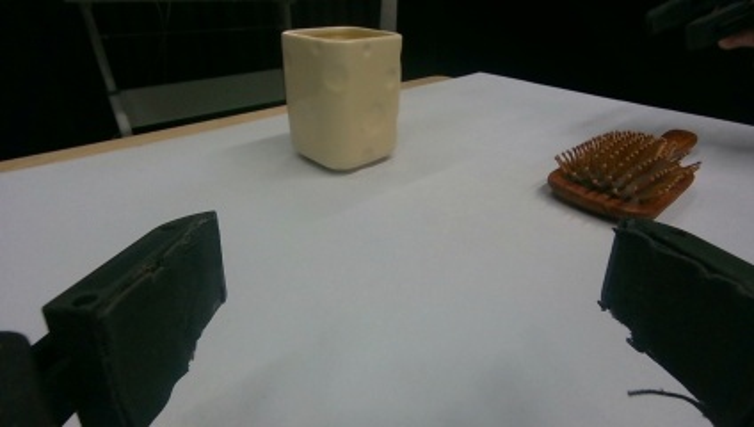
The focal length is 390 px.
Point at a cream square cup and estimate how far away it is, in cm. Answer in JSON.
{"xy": [342, 59], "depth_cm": 29.1}
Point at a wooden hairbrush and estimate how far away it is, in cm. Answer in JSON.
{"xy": [621, 177], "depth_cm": 28.9}
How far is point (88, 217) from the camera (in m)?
0.27
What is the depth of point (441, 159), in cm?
37.8
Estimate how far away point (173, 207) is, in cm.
28.8
